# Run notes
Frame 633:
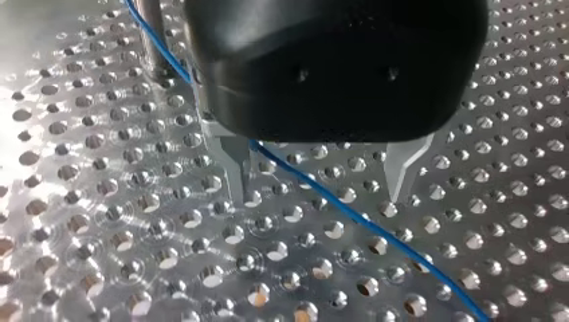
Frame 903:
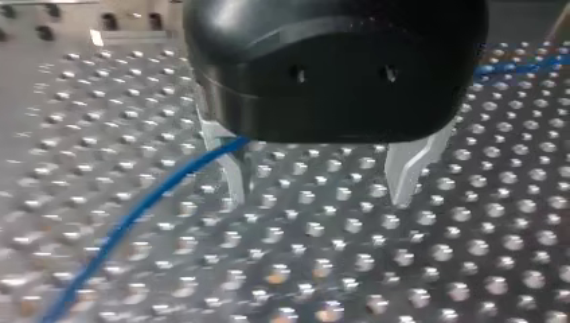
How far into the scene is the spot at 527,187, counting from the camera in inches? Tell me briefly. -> That's 9.1in.
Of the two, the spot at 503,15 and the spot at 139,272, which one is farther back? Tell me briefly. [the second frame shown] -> That would be the spot at 503,15.
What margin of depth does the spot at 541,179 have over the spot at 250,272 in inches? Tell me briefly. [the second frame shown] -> That's about 2.2in.
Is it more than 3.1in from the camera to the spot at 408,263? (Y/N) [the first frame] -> Y
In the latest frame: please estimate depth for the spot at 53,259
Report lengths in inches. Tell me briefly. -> Its depth is about 7.0in.
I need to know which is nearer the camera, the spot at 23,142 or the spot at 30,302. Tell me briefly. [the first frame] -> I'd say the spot at 30,302.
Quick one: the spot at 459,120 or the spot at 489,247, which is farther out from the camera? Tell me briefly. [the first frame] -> That would be the spot at 459,120.
